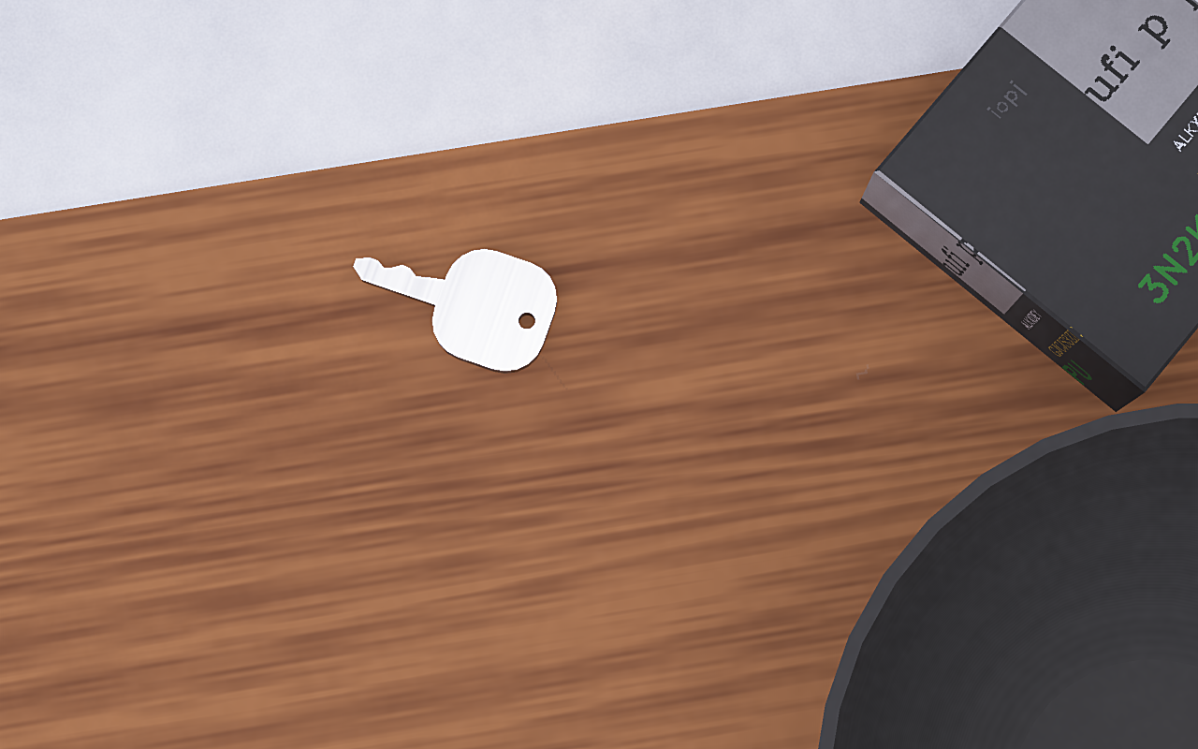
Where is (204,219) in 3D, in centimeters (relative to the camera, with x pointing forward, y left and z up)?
(52.8, 9.3, 3.6)

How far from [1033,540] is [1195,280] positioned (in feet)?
0.224

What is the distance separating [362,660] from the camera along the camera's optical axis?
51.1 centimetres

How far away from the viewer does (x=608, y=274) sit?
20.71 inches

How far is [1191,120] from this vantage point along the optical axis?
50.2 centimetres

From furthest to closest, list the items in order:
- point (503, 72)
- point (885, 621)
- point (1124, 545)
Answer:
1. point (503, 72)
2. point (1124, 545)
3. point (885, 621)

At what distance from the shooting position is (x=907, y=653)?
18.94 inches

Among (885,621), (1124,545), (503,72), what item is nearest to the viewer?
(885,621)

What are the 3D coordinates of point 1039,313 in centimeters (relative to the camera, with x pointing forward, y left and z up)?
(49.9, -9.8, 1.4)

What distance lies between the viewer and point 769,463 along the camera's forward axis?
518mm

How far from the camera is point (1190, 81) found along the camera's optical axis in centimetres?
50.4

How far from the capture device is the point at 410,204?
52.9cm

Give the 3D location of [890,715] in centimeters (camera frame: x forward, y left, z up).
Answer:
(48.2, -6.3, -7.3)

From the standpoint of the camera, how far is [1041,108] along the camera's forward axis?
0.502 m

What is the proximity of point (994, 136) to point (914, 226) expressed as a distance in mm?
27

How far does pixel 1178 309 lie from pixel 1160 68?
0.055m

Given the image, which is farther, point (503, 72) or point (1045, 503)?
point (503, 72)

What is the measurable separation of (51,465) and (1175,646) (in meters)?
0.260

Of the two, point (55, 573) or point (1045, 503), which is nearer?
point (1045, 503)

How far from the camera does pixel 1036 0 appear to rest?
0.507 m

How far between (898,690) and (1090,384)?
3.47 inches

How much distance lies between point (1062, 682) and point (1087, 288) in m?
0.089
